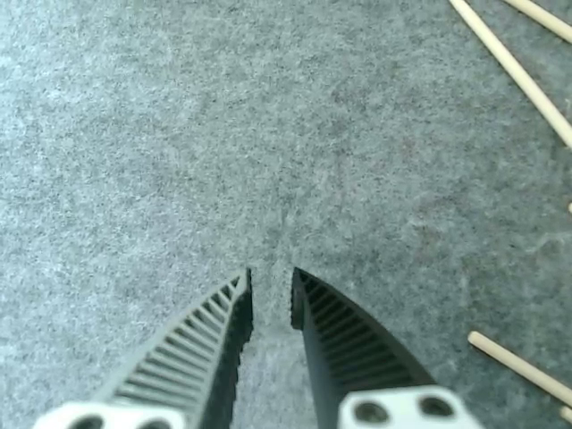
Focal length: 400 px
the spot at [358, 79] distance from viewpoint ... 21 cm.
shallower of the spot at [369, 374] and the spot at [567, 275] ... The spot at [369, 374].
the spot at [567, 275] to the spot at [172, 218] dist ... 18 cm.
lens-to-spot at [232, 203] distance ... 20 cm.
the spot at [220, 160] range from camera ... 20 cm.
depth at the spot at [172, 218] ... 20 cm.
